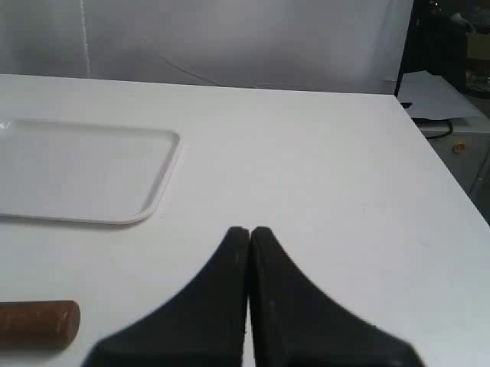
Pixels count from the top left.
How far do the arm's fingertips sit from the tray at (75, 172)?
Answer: 0.394 meters
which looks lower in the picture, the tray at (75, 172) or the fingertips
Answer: the fingertips
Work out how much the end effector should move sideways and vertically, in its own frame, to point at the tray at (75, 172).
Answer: 0.200 meters left / 0.090 meters down
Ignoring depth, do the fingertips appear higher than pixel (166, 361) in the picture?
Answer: yes
